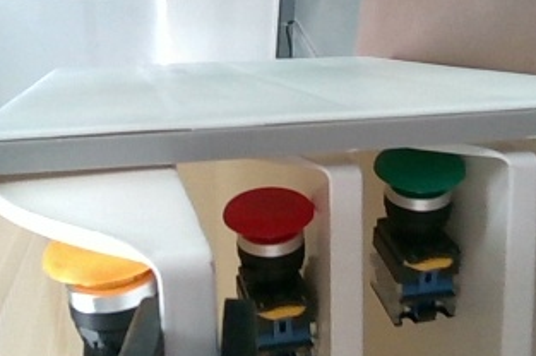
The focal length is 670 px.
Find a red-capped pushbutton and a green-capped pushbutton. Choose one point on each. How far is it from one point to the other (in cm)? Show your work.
Red-capped pushbutton: pixel (264, 214), depth ≈ 28.3 cm
Green-capped pushbutton: pixel (422, 175), depth ≈ 28.2 cm
Gap across the image ≈ 6.9 cm
Depth gap = 28.3 − 28.2 = 0.1 cm
Distance = √(gap across the image² + depth gap²) = √(6.9² + 0.1²) = 6.9 cm
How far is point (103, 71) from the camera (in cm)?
46.9
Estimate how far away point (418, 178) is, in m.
0.28
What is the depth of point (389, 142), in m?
0.23
